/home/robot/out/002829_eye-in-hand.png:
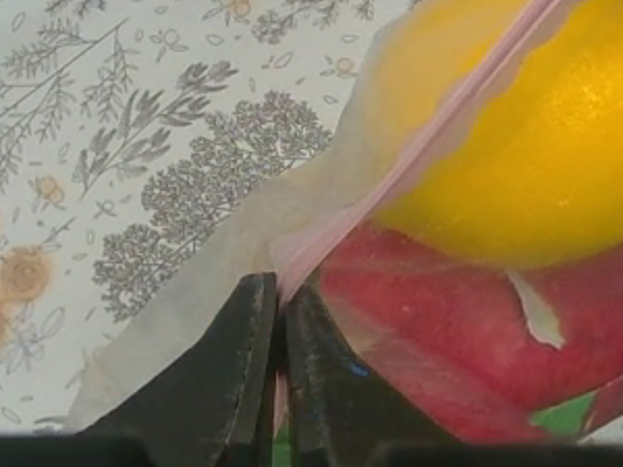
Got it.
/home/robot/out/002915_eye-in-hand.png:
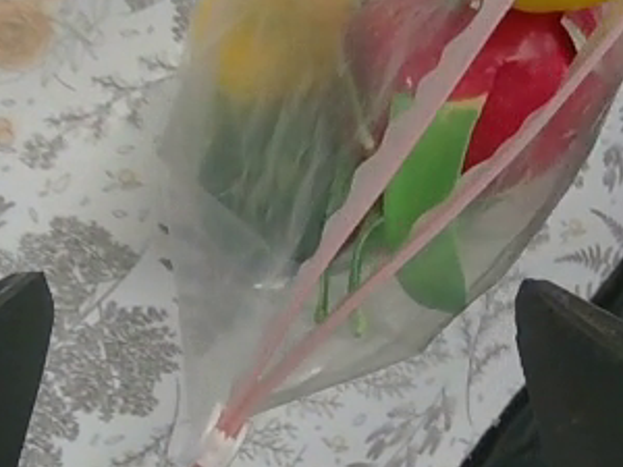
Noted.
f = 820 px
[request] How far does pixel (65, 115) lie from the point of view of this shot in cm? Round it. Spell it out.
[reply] Forty-one centimetres.
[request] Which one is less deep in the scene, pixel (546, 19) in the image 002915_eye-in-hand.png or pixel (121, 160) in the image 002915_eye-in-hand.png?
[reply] Pixel (546, 19) in the image 002915_eye-in-hand.png.
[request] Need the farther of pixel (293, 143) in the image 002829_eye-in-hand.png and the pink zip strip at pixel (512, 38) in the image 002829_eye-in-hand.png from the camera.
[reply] Pixel (293, 143) in the image 002829_eye-in-hand.png.
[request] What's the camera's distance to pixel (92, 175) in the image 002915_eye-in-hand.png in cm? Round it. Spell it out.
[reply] Forty-one centimetres.
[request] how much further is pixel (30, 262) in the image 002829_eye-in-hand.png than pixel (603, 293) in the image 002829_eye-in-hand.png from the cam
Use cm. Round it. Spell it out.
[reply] Twenty-six centimetres.
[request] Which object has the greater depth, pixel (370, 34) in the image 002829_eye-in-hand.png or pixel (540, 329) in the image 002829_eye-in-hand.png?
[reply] Pixel (370, 34) in the image 002829_eye-in-hand.png.
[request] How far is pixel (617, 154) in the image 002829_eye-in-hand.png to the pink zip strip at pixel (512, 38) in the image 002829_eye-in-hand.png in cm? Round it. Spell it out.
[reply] Four centimetres.
